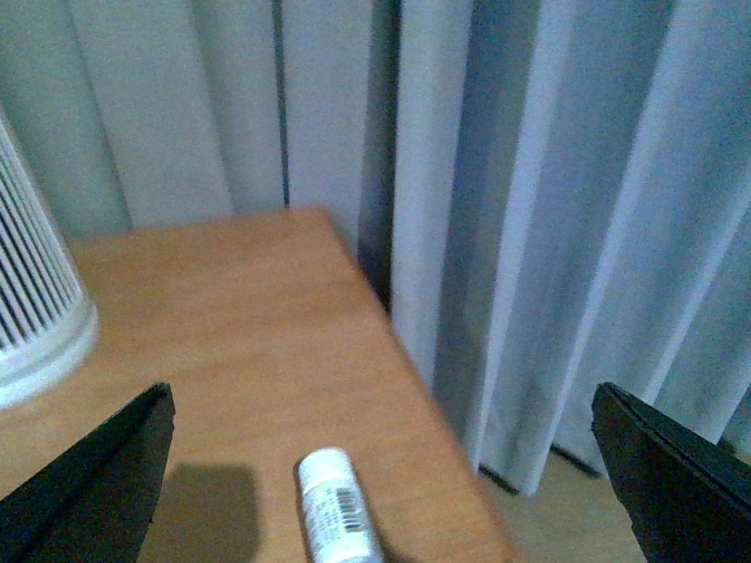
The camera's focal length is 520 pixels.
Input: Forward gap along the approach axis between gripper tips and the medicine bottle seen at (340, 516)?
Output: Approx. 7.5 cm.
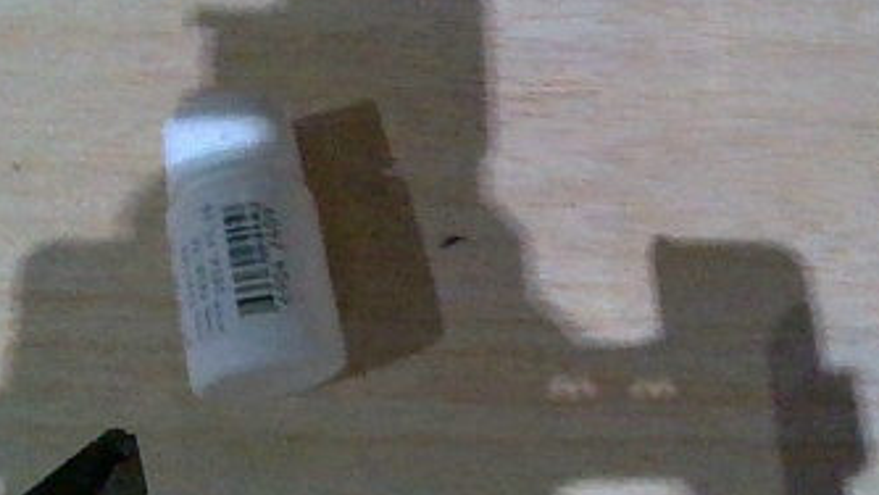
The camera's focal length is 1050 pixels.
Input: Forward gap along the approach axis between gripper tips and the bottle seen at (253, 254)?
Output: Approx. 9.3 cm.
